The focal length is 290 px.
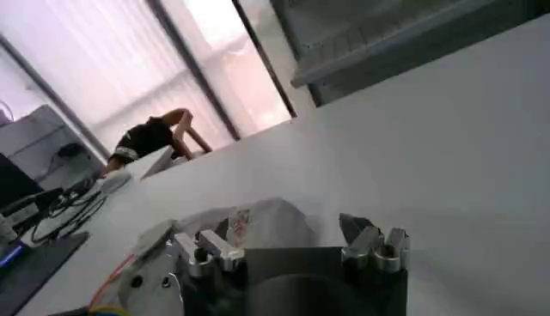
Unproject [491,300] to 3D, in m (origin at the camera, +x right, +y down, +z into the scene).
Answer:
(0.131, 0.084, 0.174)

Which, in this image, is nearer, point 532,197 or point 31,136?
point 532,197

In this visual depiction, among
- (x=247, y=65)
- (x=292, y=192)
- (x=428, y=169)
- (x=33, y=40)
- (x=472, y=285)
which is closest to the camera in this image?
(x=472, y=285)

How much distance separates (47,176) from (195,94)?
1285 mm

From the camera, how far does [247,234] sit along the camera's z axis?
314 millimetres

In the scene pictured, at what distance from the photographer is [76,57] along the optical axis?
77.83 inches

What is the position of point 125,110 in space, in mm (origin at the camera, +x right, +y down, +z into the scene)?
(-1173, -405, 2163)

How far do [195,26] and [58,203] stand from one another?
120.7 cm

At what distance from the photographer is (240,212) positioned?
1.140ft

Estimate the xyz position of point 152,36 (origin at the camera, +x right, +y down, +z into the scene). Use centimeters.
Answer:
(-79.2, -79.8, 177.6)

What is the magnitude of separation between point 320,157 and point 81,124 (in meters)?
2.56

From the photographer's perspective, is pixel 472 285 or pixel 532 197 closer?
pixel 472 285

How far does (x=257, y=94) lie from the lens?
1.83 metres

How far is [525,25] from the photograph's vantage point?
43.2 centimetres

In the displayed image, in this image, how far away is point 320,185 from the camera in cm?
35.9

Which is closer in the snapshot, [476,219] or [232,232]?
[476,219]

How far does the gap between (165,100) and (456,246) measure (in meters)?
2.12

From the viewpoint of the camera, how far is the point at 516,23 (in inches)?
45.21

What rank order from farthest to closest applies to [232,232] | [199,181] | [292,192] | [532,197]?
[199,181]
[292,192]
[232,232]
[532,197]

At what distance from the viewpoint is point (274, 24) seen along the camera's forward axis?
60.58 inches

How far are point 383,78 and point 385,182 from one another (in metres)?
1.21

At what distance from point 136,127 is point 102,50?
0.58 m

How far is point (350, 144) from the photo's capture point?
405mm
